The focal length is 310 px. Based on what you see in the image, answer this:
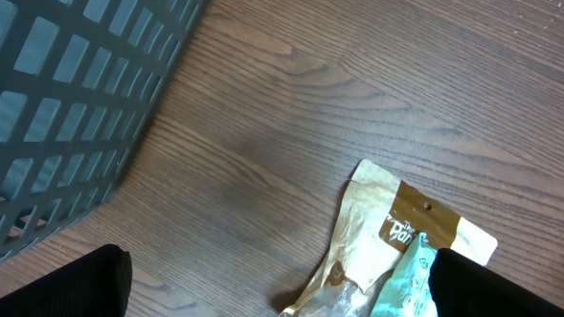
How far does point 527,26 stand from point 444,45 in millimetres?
79

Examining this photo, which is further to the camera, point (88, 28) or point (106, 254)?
point (88, 28)

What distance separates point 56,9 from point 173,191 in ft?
0.71

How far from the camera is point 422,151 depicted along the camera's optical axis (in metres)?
0.31

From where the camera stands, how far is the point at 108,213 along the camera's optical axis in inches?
13.23

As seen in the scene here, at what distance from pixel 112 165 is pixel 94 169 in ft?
0.10

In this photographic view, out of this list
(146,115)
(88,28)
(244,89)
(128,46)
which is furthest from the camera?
(244,89)

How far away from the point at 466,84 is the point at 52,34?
33.6cm

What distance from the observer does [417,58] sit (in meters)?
0.31

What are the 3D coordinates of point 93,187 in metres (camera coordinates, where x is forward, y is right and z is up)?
(0.258, -0.159, -0.024)

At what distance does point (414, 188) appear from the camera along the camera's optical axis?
0.31 metres

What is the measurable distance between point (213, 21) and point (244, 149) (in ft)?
0.45

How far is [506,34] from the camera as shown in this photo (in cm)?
30.4

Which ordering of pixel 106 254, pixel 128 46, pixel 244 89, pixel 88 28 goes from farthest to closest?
pixel 244 89, pixel 128 46, pixel 88 28, pixel 106 254

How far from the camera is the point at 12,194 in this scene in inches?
6.60

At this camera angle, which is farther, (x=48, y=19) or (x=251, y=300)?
(x=251, y=300)

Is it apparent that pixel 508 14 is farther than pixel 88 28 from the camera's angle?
Yes

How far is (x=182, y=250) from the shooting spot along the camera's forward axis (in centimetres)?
33.2

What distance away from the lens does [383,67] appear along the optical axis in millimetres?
312

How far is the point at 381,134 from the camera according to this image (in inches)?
12.37

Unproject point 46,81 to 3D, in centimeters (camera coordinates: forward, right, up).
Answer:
(15.3, -11.9, 3.9)

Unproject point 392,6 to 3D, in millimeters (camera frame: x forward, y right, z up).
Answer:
(310, 110, 153)

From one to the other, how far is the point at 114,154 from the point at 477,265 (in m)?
0.27
